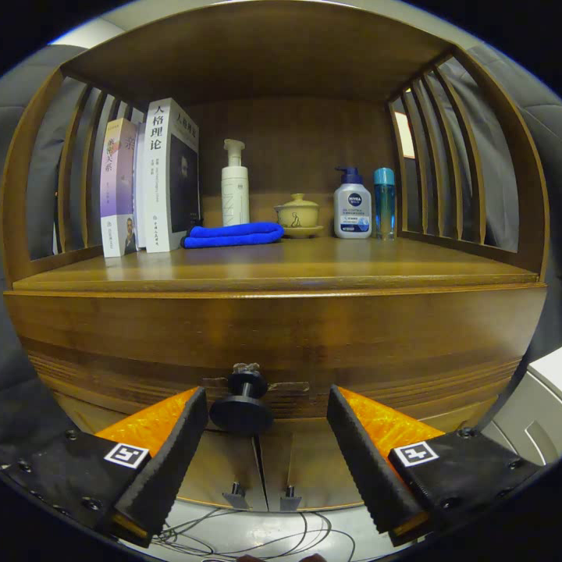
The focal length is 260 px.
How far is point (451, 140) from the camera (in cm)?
23.2
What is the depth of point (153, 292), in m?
0.161
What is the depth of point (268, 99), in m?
0.408
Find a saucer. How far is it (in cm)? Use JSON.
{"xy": [304, 232], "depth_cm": 40.3}
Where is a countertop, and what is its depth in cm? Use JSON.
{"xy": [312, 269], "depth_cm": 18.1}
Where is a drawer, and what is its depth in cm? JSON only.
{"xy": [273, 343], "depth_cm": 16.2}
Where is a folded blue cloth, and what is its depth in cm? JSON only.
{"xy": [234, 234], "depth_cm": 33.9}
